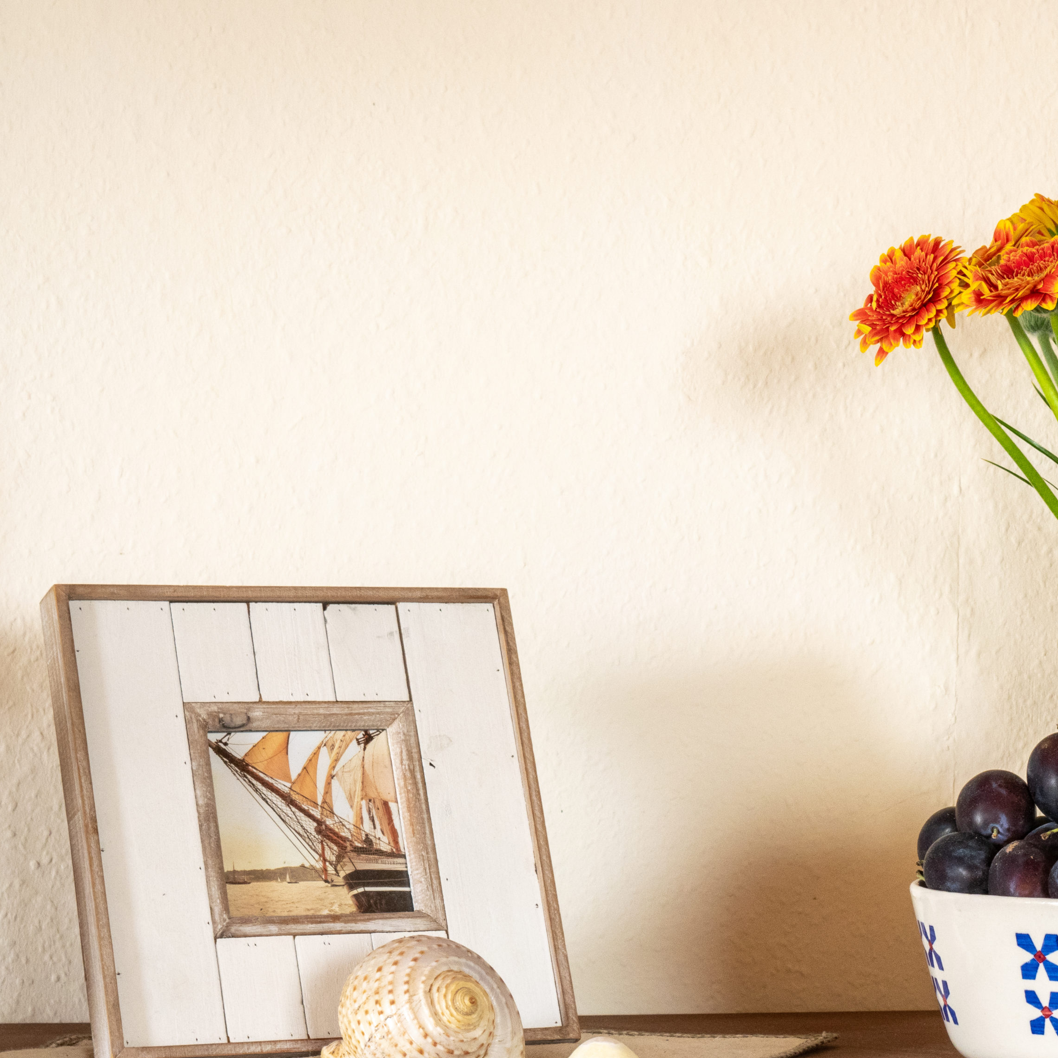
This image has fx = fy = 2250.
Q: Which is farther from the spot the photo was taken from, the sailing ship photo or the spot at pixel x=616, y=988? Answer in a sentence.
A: In this photo, of the sailing ship photo and the spot at pixel x=616, y=988, the more distant one is the spot at pixel x=616, y=988.
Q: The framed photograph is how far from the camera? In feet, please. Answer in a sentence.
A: From where the picture was taken, the framed photograph is about 3.6 feet away.
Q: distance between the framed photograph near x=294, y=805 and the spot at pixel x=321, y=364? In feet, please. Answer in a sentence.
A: In the real scene, the framed photograph near x=294, y=805 and the spot at pixel x=321, y=364 are separated by 0.9 feet, point to point.
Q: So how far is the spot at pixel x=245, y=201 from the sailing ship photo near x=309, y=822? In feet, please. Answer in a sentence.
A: Measured in 3D, the distance from the spot at pixel x=245, y=201 to the sailing ship photo near x=309, y=822 is 1.2 feet.
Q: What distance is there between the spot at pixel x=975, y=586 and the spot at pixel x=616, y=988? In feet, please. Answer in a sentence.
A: The spot at pixel x=975, y=586 and the spot at pixel x=616, y=988 are 1.0 feet apart.
